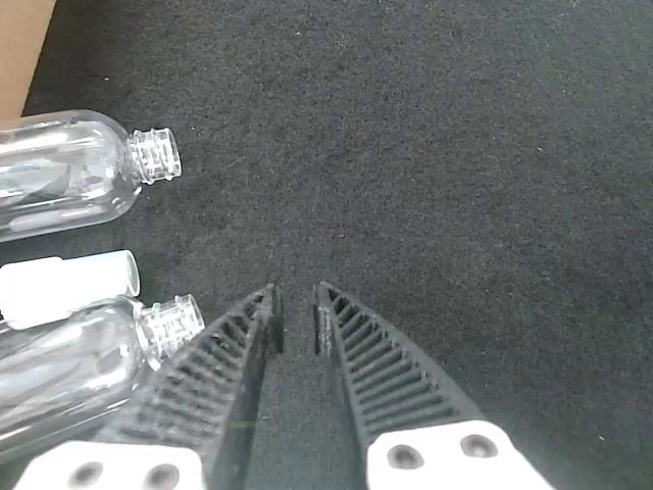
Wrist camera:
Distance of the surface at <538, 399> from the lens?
0.170 m
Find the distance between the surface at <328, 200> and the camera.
0.196 m
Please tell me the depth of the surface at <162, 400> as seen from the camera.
0.091 m
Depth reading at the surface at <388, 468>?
0.075 m
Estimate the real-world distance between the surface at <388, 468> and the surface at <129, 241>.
0.144 m
